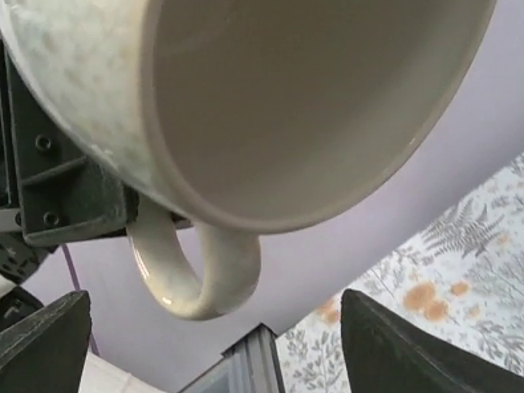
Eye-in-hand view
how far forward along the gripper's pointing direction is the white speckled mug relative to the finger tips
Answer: 0.039 m
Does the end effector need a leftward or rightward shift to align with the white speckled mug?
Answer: Right
